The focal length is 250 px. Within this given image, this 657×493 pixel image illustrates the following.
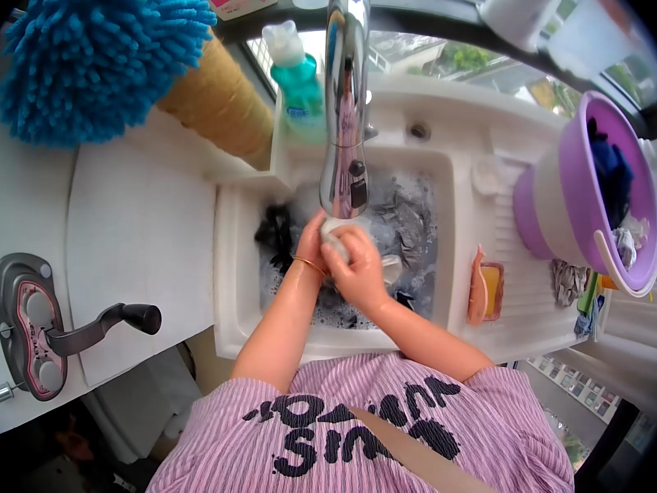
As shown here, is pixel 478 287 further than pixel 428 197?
No

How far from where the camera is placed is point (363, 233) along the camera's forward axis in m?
0.40

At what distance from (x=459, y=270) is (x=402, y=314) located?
202mm

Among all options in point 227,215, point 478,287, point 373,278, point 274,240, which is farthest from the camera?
point 274,240

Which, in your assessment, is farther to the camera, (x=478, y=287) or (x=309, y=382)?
(x=478, y=287)

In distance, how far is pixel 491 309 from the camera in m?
0.45

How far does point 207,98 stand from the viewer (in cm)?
24.8

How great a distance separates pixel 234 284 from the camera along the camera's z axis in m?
0.51

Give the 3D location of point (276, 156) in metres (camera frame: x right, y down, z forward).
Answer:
(-0.096, -0.167, 0.441)

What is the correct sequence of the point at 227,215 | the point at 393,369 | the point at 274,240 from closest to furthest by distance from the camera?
1. the point at 393,369
2. the point at 227,215
3. the point at 274,240

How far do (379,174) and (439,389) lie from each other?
46.1 centimetres

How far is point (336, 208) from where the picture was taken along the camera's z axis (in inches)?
9.97

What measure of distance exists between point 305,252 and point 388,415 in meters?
0.31

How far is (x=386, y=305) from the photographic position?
369 mm

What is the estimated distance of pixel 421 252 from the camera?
1.831 feet

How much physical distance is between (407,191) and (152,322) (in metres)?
0.55

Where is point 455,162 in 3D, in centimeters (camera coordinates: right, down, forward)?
(27.1, -17.9, 46.9)

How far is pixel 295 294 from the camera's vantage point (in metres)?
0.43

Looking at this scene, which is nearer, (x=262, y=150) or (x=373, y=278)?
(x=373, y=278)

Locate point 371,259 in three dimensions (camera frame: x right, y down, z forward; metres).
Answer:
(0.064, 0.020, 0.373)

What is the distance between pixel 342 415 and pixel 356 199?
0.22 metres

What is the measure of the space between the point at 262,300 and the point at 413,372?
0.42 m

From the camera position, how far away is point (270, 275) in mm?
604
